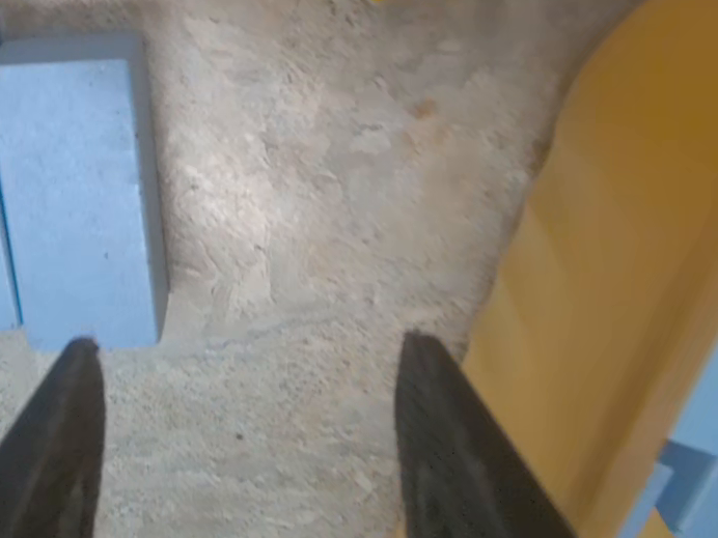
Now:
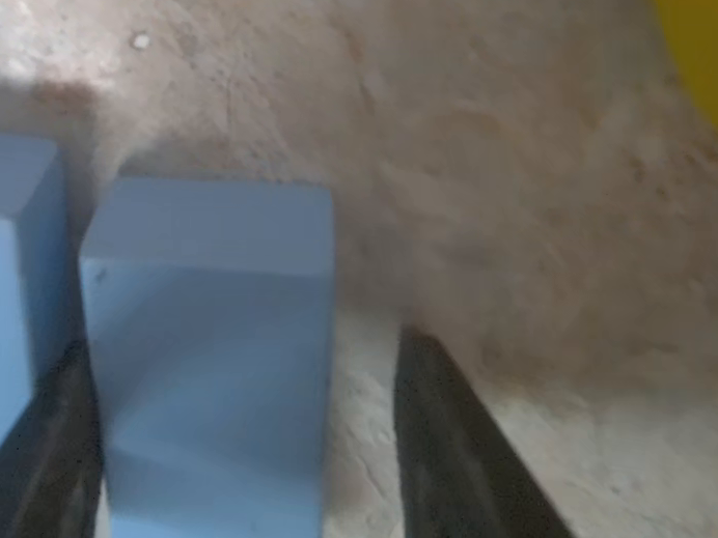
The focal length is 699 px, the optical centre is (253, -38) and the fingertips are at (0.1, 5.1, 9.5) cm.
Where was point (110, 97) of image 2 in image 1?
out of view
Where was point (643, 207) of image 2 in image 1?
[340, 31]
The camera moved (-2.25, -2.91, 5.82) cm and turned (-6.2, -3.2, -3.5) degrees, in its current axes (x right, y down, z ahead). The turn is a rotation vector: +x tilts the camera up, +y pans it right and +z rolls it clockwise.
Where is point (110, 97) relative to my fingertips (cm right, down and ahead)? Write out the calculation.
Match in image 1: out of view, so can't triangulate
Estimated depth ≈ 8.9 cm
Right of the camera = (x - centre x) * depth / focal length = (110 - 253) * 8.9 / 699 = -1.8 cm
Down from the camera = (y - centre y) * depth / focal length = (97 - (-38)) * 8.9 / 699 = 1.7 cm
From the fingertips = (right, down, depth) - fingertips = (-1.8, 1.7, 8.9) - (0.1, 5.1, 9.5) = (-1.9, -3.4, -0.6) cm
If I closed now, would that point be between the fingertips? no
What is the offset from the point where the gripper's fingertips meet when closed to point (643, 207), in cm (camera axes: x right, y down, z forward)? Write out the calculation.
Match in image 1: (340, 31)
Lens distortion: small
Without the rotation = (340, 31) rotated by (6.2, 3.2, 3.5) degrees = (377, -38)
Parallax in x = 377 - 643 = -266 px
Pixels from centre = 377 - 253 = 124 px
Depth = (focal length * move right - pixels from centre * move ahead) / parallax = (699 * (-2.25) - 124 * 5.82) / (-266) = (-1572.75 - 721.68) / (-266) = -2294.43 / (-266) = 8.6 cm
Right of the camera ≈ 4.8 cm
Down from the camera ≈ 2.8 cm
From the fingertips = (right, down, depth) - fingertips = (4.8, 2.8, 8.6) - (0.1, 5.1, 9.5) = (4.7, -2.3, -0.9) cm
If I closed now, would that point be between the fingertips? no
